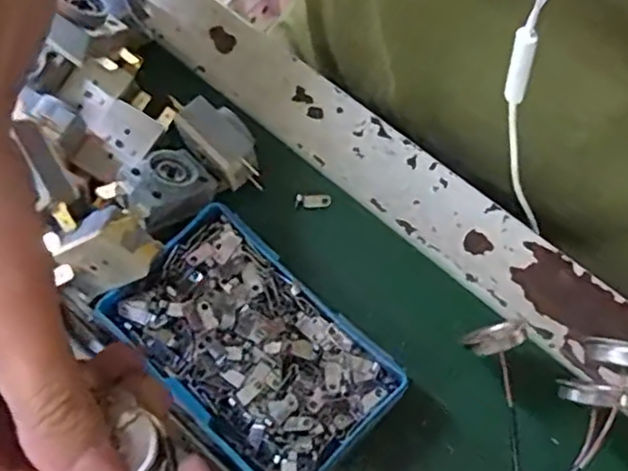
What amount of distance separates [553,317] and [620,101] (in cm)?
9.4

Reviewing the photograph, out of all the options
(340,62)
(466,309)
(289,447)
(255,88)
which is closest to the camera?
(289,447)

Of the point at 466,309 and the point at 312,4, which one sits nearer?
the point at 466,309

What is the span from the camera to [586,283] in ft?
0.961

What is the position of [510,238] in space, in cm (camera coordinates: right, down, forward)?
(8.9, 0.2, 30.2)

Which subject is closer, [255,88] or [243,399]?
[243,399]

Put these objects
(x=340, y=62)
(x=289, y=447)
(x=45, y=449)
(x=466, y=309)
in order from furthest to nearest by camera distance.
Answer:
(x=340, y=62) → (x=466, y=309) → (x=289, y=447) → (x=45, y=449)

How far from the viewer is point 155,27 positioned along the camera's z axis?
349mm

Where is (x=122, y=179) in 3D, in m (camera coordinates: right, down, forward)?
(-0.084, -0.024, 0.293)

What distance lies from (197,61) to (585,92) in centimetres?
18.7

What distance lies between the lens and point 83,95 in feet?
1.037

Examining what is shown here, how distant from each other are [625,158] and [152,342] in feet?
0.727

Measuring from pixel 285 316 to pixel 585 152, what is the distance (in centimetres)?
15.6

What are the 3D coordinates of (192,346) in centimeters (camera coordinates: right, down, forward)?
(-5.2, 4.8, 28.4)

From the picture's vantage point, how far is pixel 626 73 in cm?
26.8

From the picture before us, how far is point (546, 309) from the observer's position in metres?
0.290

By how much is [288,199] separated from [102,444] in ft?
0.540

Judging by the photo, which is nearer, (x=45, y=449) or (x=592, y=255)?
(x=45, y=449)

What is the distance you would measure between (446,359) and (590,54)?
138 mm

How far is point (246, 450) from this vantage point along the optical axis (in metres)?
0.265

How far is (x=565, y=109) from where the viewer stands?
0.297 m

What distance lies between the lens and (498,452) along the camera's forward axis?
261 mm

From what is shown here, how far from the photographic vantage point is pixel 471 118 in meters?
0.313
